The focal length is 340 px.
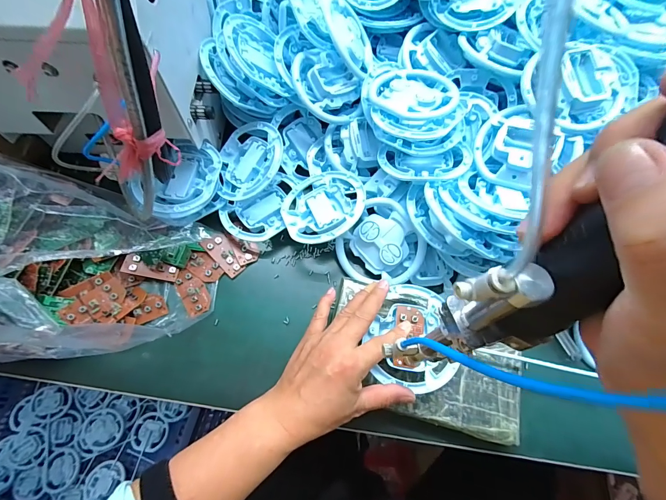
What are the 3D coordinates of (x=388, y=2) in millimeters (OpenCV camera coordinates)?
(73, -324, 440)

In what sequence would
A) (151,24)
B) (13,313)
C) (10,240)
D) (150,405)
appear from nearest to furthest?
1. (13,313)
2. (151,24)
3. (10,240)
4. (150,405)

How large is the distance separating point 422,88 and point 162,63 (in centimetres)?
28.0

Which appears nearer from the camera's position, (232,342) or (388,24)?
(232,342)

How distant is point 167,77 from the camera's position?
1.045ft

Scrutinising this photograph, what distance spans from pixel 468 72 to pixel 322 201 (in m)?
0.24

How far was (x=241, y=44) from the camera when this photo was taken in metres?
0.40

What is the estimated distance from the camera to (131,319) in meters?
0.37

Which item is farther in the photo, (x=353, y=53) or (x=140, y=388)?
(x=353, y=53)

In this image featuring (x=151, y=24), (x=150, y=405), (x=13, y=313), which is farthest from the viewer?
(x=150, y=405)

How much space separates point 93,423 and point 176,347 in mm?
851

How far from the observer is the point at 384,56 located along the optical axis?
0.48 m

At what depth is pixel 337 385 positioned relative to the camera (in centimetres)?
28.9

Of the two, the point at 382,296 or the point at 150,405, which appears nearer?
the point at 382,296

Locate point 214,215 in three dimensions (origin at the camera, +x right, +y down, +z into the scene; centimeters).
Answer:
(-15.1, -4.3, 42.9)

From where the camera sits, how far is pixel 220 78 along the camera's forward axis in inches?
15.81

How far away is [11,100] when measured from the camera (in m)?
0.36

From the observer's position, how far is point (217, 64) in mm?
402

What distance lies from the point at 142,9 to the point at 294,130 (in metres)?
0.21

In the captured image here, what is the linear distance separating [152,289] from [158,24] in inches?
10.73

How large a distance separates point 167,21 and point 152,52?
1.86 inches

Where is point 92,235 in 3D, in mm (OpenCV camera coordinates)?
(-283, -17, 396)

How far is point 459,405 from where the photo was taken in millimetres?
337
